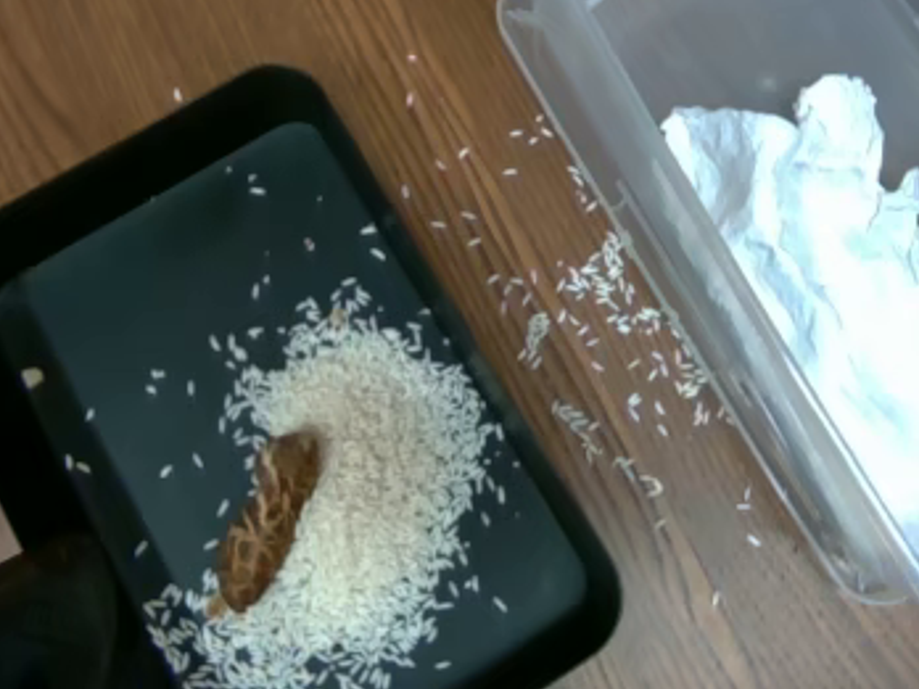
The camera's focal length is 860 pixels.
Measured sideways from the fingers, the position of the black tray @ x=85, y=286 is 194 millimeters left.
The black tray sits 377 millimeters from the camera.
